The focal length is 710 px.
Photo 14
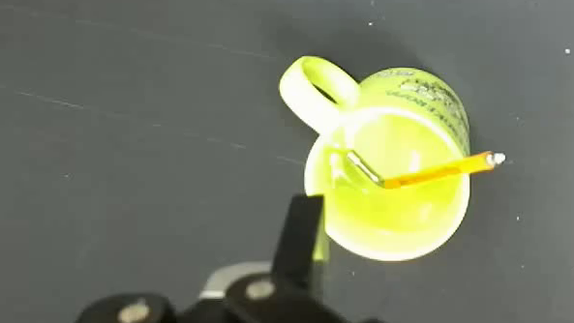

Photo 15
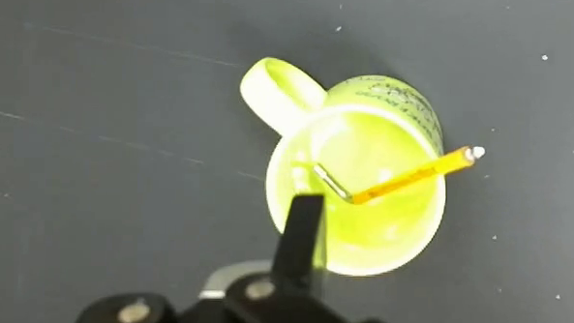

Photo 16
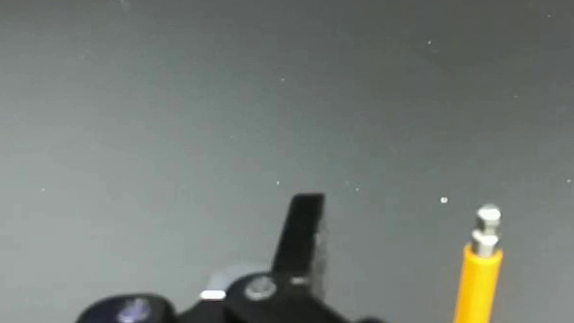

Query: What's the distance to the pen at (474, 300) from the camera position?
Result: 15.2 cm.
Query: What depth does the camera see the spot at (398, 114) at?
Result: 30.1 cm.
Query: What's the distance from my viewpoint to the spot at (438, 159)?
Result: 29.3 cm.
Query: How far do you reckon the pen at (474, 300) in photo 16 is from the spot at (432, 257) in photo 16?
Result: 12.8 cm.
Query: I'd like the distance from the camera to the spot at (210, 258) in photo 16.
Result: 28.1 cm.
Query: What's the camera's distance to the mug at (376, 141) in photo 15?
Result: 40.7 cm.
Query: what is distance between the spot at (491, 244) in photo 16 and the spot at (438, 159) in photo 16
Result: 14.8 cm.
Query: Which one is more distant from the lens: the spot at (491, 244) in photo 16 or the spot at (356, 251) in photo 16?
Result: The spot at (356, 251) in photo 16.
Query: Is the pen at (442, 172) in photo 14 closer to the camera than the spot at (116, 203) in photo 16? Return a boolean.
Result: False
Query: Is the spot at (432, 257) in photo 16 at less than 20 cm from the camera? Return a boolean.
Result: False
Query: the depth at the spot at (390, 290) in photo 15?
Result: 45.3 cm.
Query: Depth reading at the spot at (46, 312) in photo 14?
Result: 57.3 cm.
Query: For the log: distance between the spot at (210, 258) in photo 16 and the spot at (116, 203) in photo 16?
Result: 4.3 cm.
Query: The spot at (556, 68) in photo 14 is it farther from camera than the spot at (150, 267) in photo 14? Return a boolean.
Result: False
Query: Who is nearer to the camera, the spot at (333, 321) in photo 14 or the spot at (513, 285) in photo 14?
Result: The spot at (333, 321) in photo 14.
